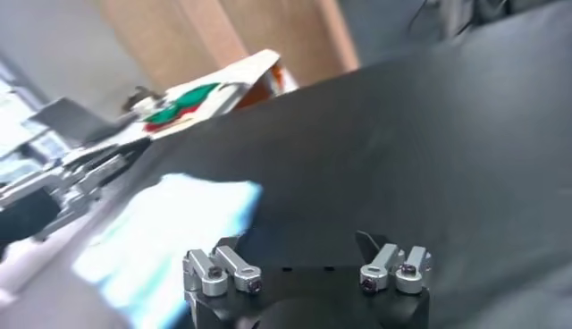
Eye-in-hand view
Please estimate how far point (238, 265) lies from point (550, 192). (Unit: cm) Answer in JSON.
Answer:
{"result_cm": 24.2}
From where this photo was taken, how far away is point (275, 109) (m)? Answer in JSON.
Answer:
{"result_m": 0.639}
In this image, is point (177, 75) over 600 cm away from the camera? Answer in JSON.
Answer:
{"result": false}
